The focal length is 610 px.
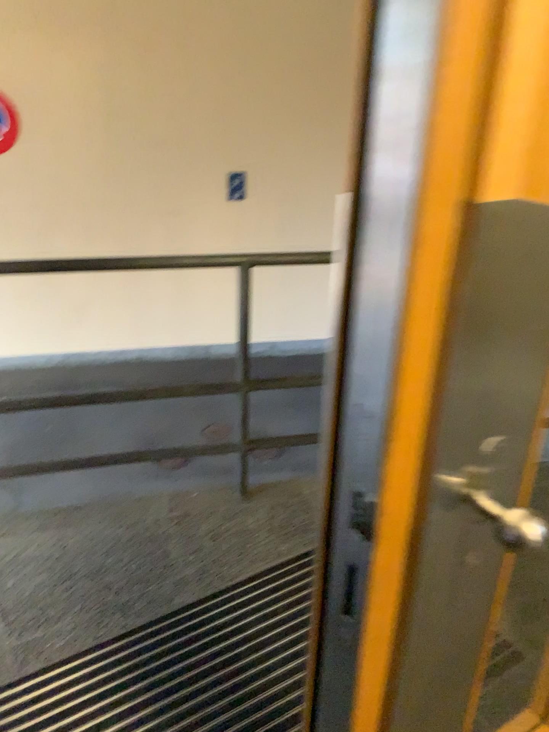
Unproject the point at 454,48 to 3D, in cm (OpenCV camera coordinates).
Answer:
(13, -22, 43)

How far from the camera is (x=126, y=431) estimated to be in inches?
170

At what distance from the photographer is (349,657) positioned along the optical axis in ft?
2.24

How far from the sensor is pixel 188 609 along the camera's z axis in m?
1.79

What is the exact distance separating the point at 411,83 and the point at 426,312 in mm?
178

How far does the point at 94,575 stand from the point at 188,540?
12.7 inches

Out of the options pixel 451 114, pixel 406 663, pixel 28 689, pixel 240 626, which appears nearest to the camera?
pixel 451 114

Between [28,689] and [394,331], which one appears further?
[28,689]

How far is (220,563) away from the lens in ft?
6.43

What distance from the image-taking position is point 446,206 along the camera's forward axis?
47cm

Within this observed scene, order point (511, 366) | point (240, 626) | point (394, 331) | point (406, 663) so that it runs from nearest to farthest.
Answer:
point (394, 331), point (511, 366), point (406, 663), point (240, 626)

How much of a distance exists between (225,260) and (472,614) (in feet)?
4.68

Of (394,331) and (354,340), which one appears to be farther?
(354,340)

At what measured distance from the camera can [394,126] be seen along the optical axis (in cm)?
45

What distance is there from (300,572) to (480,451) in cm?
139

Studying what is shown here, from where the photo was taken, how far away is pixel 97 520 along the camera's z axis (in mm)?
2121

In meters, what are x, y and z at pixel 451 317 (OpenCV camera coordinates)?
(0.16, -0.04, 0.53)

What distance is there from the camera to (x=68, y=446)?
4.20 meters

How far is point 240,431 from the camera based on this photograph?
2203 mm

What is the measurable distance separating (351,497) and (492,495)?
0.62 ft

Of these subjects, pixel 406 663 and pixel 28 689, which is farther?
pixel 28 689

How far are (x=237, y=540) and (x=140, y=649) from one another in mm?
506

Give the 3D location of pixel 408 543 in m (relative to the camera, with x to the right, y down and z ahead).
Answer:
(0.14, 0.19, 0.61)
